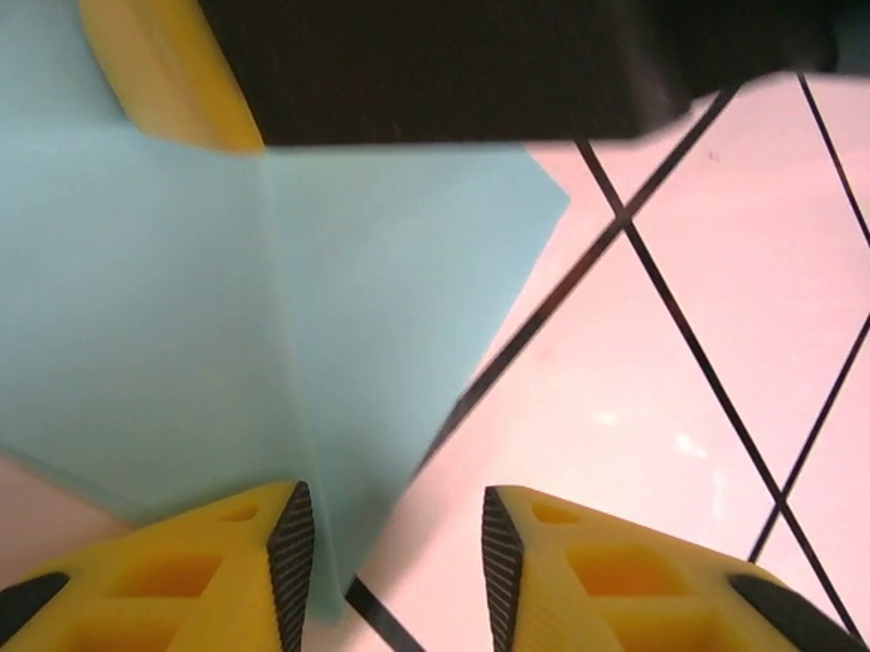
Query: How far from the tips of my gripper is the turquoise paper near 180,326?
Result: 44 millimetres
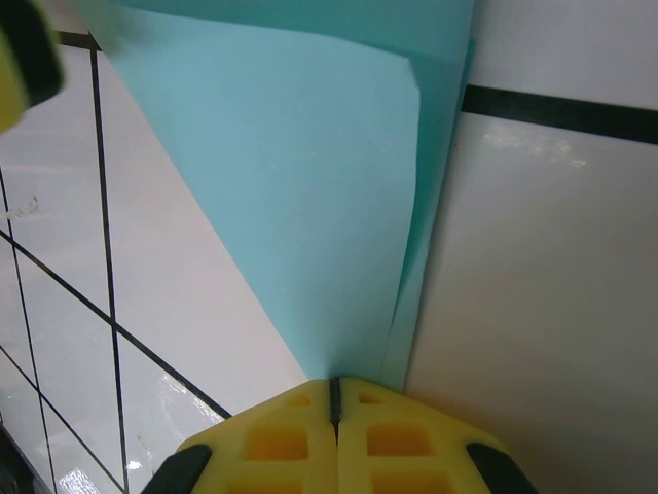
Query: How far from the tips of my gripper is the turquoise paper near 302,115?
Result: 63 millimetres
